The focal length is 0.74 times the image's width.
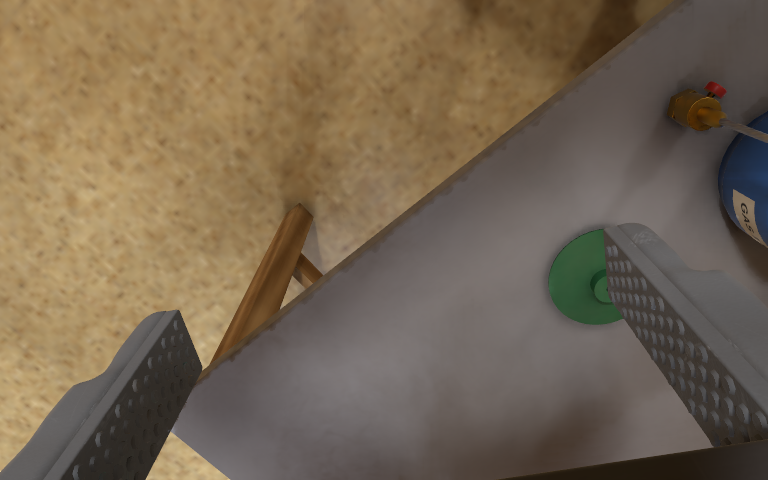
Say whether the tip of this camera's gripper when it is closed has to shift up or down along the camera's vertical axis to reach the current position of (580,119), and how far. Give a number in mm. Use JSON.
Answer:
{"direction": "up", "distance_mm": 132}

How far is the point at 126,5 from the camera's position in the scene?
1194 mm

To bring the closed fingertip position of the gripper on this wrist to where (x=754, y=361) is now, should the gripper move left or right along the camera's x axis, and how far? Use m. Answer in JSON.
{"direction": "right", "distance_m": 0.054}

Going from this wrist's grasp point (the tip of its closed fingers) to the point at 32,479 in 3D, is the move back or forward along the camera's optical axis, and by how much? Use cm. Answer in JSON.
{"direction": "back", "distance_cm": 5.3}

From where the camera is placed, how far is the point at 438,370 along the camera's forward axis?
0.670 metres

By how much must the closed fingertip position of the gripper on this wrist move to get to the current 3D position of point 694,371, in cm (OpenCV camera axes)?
(5.3, 0.7, -5.1)

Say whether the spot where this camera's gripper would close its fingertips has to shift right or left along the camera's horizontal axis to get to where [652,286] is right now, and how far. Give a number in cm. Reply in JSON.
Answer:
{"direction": "right", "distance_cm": 5.2}

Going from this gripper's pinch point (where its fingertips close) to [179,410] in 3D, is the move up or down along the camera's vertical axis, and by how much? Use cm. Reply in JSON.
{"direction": "down", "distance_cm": 2.6}

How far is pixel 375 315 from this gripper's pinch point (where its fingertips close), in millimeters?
496

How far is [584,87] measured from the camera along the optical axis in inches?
21.34

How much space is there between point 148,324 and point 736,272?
2.098ft

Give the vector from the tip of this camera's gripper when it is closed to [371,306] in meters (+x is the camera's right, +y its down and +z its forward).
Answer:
(-0.016, 0.057, 0.487)

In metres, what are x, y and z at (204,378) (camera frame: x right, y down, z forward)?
(-0.213, 0.164, 0.682)

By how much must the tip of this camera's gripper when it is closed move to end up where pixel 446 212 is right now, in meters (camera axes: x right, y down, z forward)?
(0.063, -0.045, 0.442)

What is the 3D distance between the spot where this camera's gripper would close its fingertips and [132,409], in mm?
66

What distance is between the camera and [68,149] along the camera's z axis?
4.319ft

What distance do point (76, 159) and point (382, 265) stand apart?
102.2cm

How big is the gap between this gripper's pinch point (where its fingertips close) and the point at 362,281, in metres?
0.476

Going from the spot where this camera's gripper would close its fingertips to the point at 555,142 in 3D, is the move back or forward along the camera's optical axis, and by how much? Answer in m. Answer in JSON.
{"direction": "forward", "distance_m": 0.411}

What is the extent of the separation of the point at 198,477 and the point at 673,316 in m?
1.837
